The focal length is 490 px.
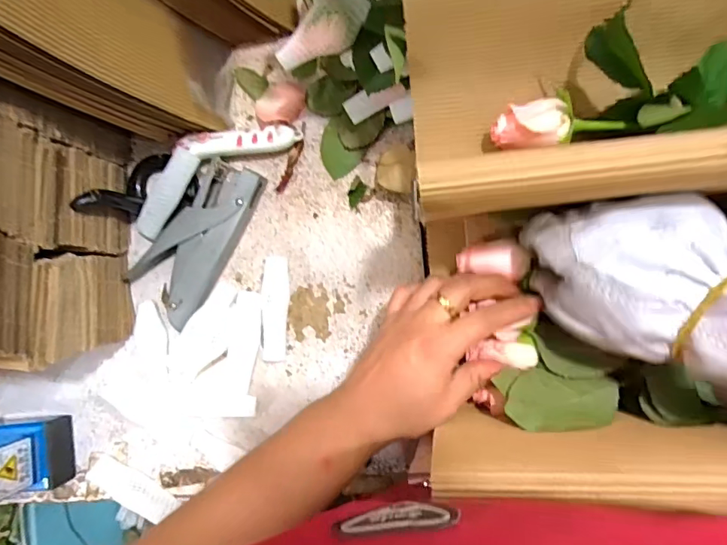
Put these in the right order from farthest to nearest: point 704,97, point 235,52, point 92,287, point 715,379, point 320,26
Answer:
point 235,52
point 92,287
point 320,26
point 704,97
point 715,379

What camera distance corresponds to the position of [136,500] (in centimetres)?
44.6

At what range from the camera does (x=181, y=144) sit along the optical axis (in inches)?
16.78

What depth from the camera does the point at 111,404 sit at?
448 mm

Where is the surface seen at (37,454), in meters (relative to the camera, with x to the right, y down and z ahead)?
(-0.283, 0.158, 0.423)

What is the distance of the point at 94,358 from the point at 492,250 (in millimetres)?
379

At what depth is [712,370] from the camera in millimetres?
232

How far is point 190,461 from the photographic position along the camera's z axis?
0.440m

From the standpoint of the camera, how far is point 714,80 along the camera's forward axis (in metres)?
0.273

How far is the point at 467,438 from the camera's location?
0.896 ft

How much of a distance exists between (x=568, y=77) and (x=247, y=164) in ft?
0.909

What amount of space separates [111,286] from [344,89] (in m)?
0.271

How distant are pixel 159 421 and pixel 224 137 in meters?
0.266

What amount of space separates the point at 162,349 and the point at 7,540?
1.285 meters

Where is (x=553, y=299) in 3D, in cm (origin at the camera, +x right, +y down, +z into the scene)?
(11.8, 1.7, 30.3)

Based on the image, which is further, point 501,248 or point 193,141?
point 193,141

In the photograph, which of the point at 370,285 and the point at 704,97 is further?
the point at 370,285

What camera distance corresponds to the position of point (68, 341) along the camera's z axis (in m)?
0.373

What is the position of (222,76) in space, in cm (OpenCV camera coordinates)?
(-13.0, -18.1, 44.9)

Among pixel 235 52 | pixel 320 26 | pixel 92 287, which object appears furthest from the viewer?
pixel 235 52

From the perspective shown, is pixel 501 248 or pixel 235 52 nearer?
pixel 501 248

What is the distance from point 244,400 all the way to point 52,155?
248mm

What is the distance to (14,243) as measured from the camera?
0.329 metres
